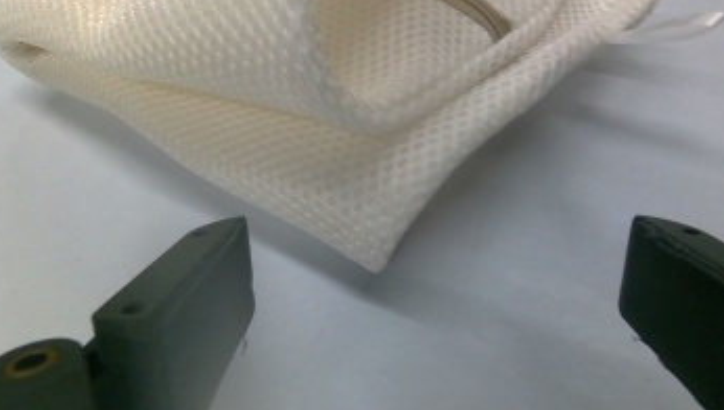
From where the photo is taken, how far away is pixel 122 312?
0.219 feet

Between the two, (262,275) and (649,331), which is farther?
(262,275)

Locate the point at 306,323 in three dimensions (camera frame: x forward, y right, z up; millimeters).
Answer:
(152, -18, -39)

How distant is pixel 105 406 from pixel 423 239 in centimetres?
11.2

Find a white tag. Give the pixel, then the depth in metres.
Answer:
(685, 26), 0.189 metres

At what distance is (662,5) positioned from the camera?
0.21 m

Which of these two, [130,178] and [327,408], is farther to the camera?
[130,178]

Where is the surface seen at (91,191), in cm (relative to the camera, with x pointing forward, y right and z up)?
(19.6, -11.2, 0.6)

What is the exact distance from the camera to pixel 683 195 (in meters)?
0.15

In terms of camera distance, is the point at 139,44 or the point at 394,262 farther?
the point at 394,262

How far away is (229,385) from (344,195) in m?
0.07

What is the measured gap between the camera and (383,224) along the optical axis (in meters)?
0.13

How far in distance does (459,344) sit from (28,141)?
8.33 inches

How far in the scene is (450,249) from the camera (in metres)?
0.16

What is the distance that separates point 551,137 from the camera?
0.18m

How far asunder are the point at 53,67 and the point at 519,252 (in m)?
0.19

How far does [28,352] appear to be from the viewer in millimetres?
66

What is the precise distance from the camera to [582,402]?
124mm
